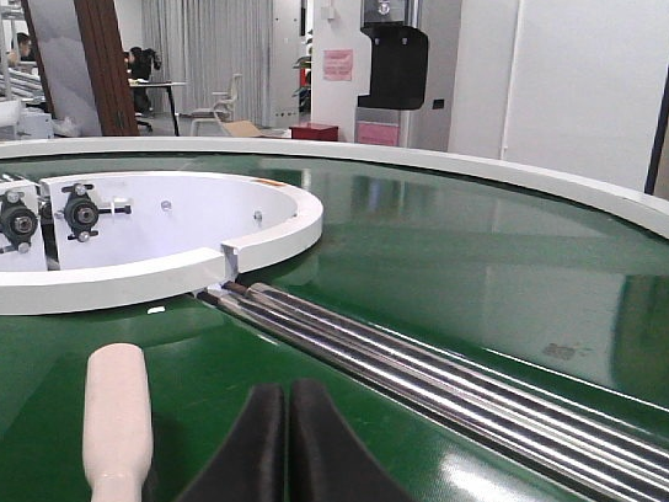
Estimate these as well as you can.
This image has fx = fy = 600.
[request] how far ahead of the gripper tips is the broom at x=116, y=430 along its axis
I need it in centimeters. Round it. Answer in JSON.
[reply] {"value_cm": 18}
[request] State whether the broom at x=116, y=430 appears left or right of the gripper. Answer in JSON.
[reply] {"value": "left"}
